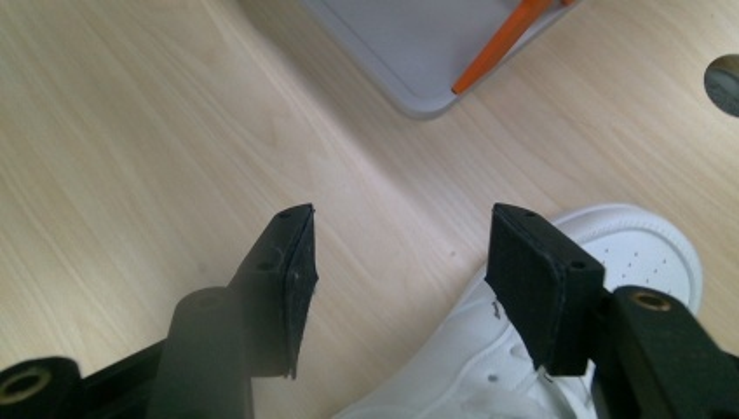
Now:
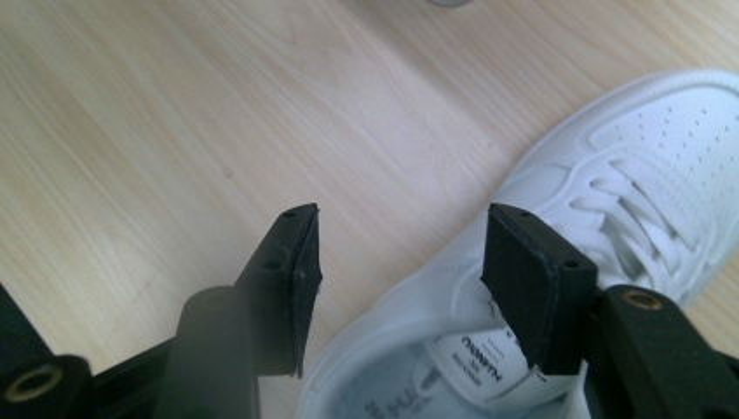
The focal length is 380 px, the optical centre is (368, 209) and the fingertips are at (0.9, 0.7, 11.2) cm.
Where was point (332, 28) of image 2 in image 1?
[310, 134]
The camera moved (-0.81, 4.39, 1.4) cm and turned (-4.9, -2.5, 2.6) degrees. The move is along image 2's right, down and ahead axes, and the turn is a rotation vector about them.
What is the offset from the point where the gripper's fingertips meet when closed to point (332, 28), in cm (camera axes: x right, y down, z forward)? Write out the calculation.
Match in image 1: (310, 134)
Lens distortion: small
With the camera's turn undone = (310, 134) rotated by (4.9, 2.5, -2.6) degrees = (322, 103)
Parallax in y = 103 − 28 = 75 px
Pixels from centre = 103 − 209 = -106 px
Depth = (focal length × move down − pixels from centre × move ahead) / parallax = (380 × 4.39 − (-106) × 1.4) / 75 = (1668.2 − (-148.4)) / 75 = 1816.6 / 75 = 24.2 cm
Right of the camera = (x − centre x) × depth / focal length = (332 − 368) × 24.2 / 380 = -2.3 cm
Down from the camera = (y − centre y) × depth / focal length = (28 − 209) × 24.2 / 380 = -11.5 cm
Offset = (right, down, depth) − fingertips = (-2.3, -11.5, 24.2) − (0.9, 0.7, 11.2) = (-3.2, -12.2, 13.0) cm
If I closed now, would that point be between the fingertips? no
